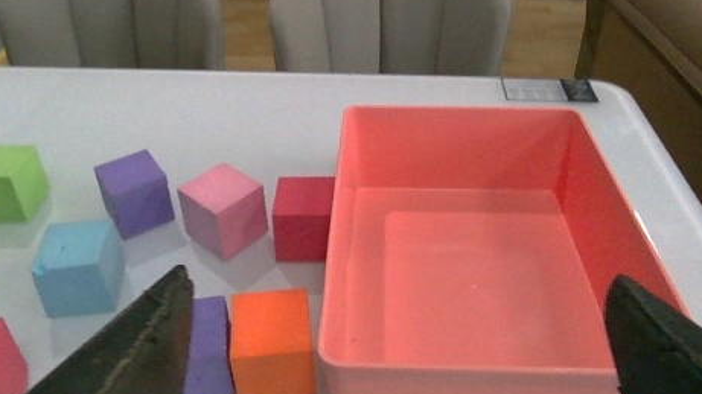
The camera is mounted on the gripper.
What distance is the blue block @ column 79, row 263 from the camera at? 50.6 cm
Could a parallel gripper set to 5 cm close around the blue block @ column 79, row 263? Nope
